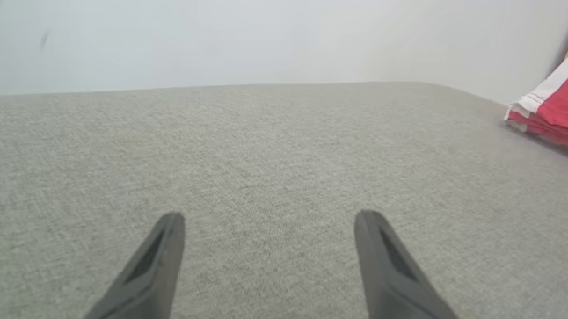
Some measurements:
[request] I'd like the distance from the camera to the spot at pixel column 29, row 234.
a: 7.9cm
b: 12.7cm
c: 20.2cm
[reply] b
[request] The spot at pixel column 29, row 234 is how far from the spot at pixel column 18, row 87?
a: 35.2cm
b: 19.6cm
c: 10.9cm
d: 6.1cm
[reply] a
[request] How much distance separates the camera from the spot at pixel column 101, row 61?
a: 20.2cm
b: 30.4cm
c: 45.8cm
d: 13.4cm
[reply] c
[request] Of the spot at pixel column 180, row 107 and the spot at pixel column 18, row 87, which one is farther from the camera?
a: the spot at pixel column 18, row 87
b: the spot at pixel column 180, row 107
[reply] a
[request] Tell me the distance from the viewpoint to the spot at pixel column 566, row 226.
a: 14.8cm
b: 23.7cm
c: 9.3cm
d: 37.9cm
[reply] b
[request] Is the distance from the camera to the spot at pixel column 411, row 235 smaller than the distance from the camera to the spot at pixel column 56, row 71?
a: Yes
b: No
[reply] a
